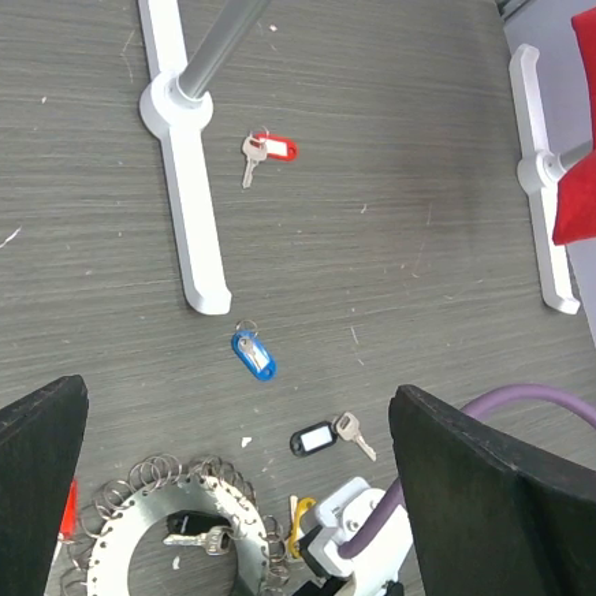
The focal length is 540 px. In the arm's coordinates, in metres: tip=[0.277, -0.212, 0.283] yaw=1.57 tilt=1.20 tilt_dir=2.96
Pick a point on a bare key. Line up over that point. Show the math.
Bare key: pixel (346, 424)
Where the gripper would land: (77, 446)
Gap right in the picture ~ 0.233 m
Gap up in the picture ~ 0.029 m
Picture right, in the arm's axes = (cos(yaw), sin(yaw)) = (cos(1.57), sin(1.57)) = (0.001, 1.000)
Picture up, in the arm's axes = (-sin(yaw), cos(yaw)) = (-1.000, 0.001)
Move = gap right * picture right + gap up * picture up = 0.233 * (0.001, 1.000) + 0.029 * (-1.000, 0.001) = (-0.029, 0.233) m
Goal = tip + move = (0.277, -0.212) + (-0.029, 0.233) = (0.248, 0.021) m
Length of the move = sqrt((-0.029)**2 + 0.233**2) = 0.235 m
Already lined up (within 0.02 m)? 0.235 >= 0.02, so no
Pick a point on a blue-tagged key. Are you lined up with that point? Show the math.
Blue-tagged key: pixel (249, 347)
Where the gripper would land: (77, 446)
Gap right in the picture ~ 0.132 m
Gap up in the picture ~ 0.087 m
Picture right, in the arm's axes = (cos(yaw), sin(yaw)) = (cos(1.57), sin(1.57)) = (0.001, 1.000)
Picture up, in the arm's axes = (-sin(yaw), cos(yaw)) = (-1.000, 0.001)
Move = gap right * picture right + gap up * picture up = 0.132 * (0.001, 1.000) + 0.087 * (-1.000, 0.001) = (-0.087, 0.132) m
Goal = tip + move = (0.277, -0.212) + (-0.087, 0.132) = (0.190, -0.080) m
Length of the move = sqrt((-0.087)**2 + 0.132**2) = 0.158 m
Lined up (within 0.02 m)? 0.158 >= 0.02, so no
